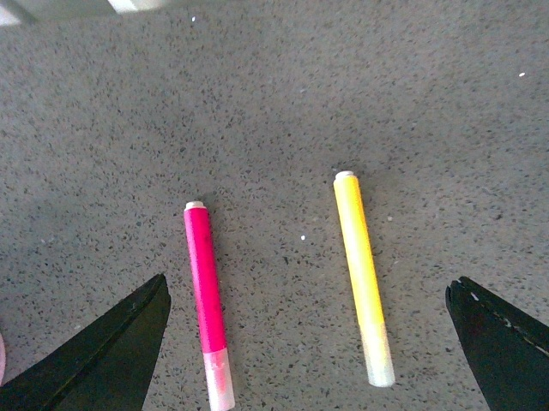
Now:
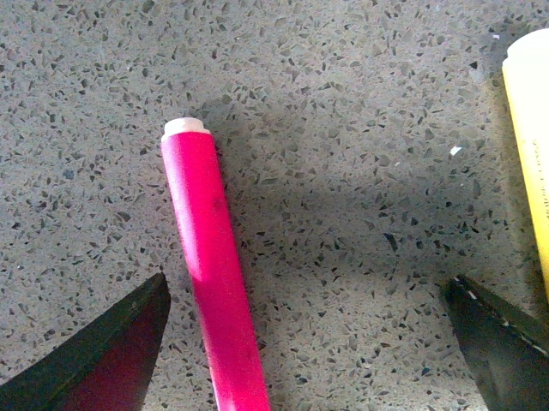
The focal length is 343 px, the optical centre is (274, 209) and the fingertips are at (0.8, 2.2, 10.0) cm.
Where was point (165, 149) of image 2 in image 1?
[185, 215]
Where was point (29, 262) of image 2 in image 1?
[115, 265]
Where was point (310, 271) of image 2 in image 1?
[247, 273]
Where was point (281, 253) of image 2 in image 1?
[235, 264]
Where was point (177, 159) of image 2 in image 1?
[190, 219]
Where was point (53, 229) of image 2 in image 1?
[128, 249]
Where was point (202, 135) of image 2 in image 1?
[202, 209]
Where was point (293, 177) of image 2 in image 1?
[242, 229]
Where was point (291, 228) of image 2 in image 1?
[240, 252]
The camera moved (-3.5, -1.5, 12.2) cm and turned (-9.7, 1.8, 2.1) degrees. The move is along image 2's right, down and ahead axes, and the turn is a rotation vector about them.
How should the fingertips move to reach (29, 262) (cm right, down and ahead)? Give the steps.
Match in image 1: (115, 265)
Lens distortion: small
With the camera's turn undone = (115, 265) rotated by (9.7, -1.8, -2.1) degrees = (105, 213)
Shift in x = 105 - 29 = 76 px
Pixels from centre = 105 - 274 = -169 px
Depth = (focal length · move right - pixels from centre · move ahead) / shift = (343 · (-3.5) - (-169) · 12.2) / 76 = (-1200.5 - (-2061.8)) / 76 = 861.3 / 76 = 11.3 cm
Right of the camera = (x - centre x) · depth / focal length = (29 - 274) · 11.3 / 343 = -8.1 cm
Down from the camera = (y - centre y) · depth / focal length = (262 - 209) · 11.3 / 343 = 1.7 cm
From the fingertips = (right, down, depth) - fingertips = (-8.1, 1.7, 11.3) - (0.8, 2.2, 10.0) = (-8.9, -0.5, 1.3) cm
Is that point where the fingertips would close? no
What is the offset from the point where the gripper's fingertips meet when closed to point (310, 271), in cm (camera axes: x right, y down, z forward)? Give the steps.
Match in image 1: (247, 273)
Lens distortion: small
With the camera's turn undone = (247, 273) rotated by (9.7, -1.8, -2.1) degrees = (238, 215)
Shift in x = 238 - 310 = -72 px
Pixels from centre = 238 - 274 = -36 px
Depth = (focal length · move right - pixels from centre · move ahead) / shift = (343 · (-3.5) - (-36) · 12.2) / (-72) = (-1200.5 - (-439.2)) / (-72) = -761.3 / (-72) = 10.6 cm
Right of the camera = (x - centre x) · depth / focal length = (310 - 274) · 10.6 / 343 = 1.1 cm
Down from the camera = (y - centre y) · depth / focal length = (271 - 209) · 10.6 / 343 = 1.9 cm
From the fingertips = (right, down, depth) - fingertips = (1.1, 1.9, 10.6) - (0.8, 2.2, 10.0) = (0.3, -0.3, 0.6) cm
Is that point where the fingertips would close? maybe
